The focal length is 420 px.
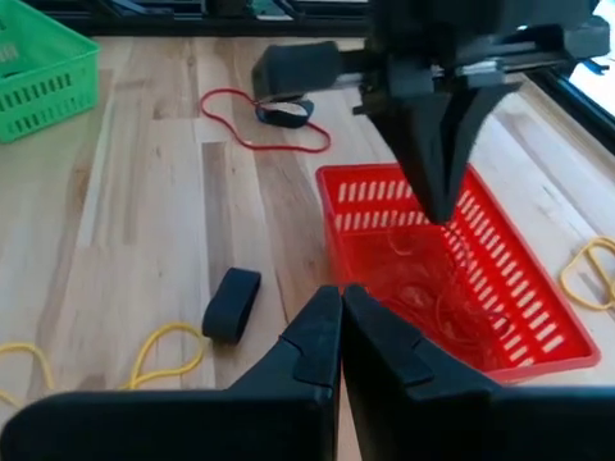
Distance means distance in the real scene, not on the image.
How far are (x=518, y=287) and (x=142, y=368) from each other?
0.220m

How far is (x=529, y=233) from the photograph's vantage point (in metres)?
0.333

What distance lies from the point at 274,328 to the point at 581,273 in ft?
0.761

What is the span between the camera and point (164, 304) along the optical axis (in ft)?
0.844

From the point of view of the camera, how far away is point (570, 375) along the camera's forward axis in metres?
0.251

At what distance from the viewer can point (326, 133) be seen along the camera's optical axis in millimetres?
398

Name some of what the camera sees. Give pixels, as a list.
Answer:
- black band (229, 304)

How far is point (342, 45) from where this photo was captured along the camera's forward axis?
21.41 inches

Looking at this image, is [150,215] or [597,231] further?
[597,231]

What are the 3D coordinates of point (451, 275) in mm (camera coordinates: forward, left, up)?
(291, -101, -32)

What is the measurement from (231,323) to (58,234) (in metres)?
0.149

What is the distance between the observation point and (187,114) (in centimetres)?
40.0

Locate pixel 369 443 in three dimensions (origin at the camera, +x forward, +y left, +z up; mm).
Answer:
(76, -11, -39)

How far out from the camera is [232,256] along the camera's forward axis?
288 millimetres

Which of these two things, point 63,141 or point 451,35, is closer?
point 451,35

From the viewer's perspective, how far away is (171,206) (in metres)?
0.314

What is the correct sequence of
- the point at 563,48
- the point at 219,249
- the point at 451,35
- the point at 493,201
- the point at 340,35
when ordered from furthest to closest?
the point at 340,35 > the point at 219,249 > the point at 493,201 > the point at 563,48 > the point at 451,35

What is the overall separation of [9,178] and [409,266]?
310 mm
